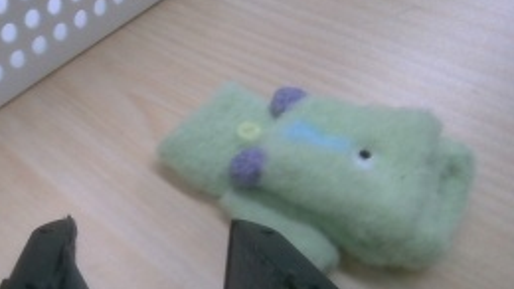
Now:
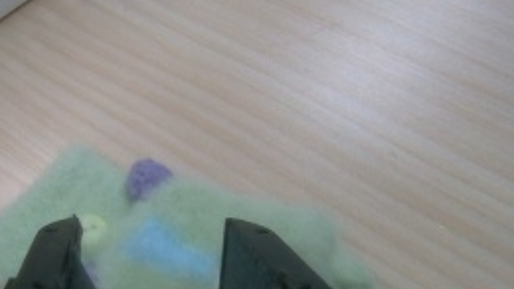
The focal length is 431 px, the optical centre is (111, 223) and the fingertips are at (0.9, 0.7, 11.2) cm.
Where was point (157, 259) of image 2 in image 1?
[307, 141]
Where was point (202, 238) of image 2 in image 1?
[339, 130]
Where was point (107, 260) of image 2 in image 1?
[269, 145]
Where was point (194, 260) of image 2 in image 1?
[335, 142]
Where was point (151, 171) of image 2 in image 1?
[292, 92]
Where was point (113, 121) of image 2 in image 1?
[245, 75]
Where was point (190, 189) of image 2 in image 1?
[324, 101]
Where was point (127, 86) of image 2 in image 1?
[252, 52]
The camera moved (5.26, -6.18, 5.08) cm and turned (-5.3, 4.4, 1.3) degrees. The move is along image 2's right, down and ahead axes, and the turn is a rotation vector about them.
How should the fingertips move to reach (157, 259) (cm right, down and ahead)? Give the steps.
Match in image 1: (307, 141)
Lens distortion: small
Corrected for the turn = (307, 141) rotated by (5.3, -4.4, -1.3) degrees = (270, 98)
Shift in y = 98 − 259 = -161 px
Pixels from centre = 98 − 223 = -125 px
Depth = (focal length × move down − pixels from centre × move ahead) ÷ shift = (431 × (-6.18) − (-125) × 5.08) ÷ (-161) = (-2663.58 − (-635)) ÷ (-161) = -2028.58 ÷ (-161) = 12.6 cm
Right of the camera = (x − centre x) × depth ÷ focal length = (157 − 111) × 12.6 ÷ 431 = 1.3 cm
Down from the camera = (y − centre y) × depth ÷ focal length = (259 − 223) × 12.6 ÷ 431 = 1.1 cm
Offset = (right, down, depth) − fingertips = (1.3, 1.1, 12.6) − (0.9, 0.7, 11.2) = (0.4, 0.4, 1.4) cm
Between the fingers? maybe
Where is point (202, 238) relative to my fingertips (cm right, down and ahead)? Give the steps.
Match in image 1: (339, 130)
Lens distortion: small
Corrected for the turn = (339, 130) rotated by (5.3, -4.4, -1.3) degrees = (301, 87)
Shift in y = 87 − 238 = -151 px
Pixels from centre = 87 − 223 = -136 px
Depth = (focal length × move down − pixels from centre × move ahead) ÷ shift = (431 × (-6.18) − (-136) × 5.08) ÷ (-151) = (-2663.58 − (-690.88)) ÷ (-151) = -1972.7 ÷ (-151) = 13.1 cm
Right of the camera = (x − centre x) × depth ÷ focal length = (202 − 111) × 13.1 ÷ 431 = 2.8 cm
Down from the camera = (y − centre y) × depth ÷ focal length = (238 − 223) × 13.1 ÷ 431 = 0.5 cm
Offset = (right, down, depth) − fingertips = (2.8, 0.5, 13.1) − (0.9, 0.7, 11.2) = (1.9, -0.2, 1.9) cm
Between the fingers? no
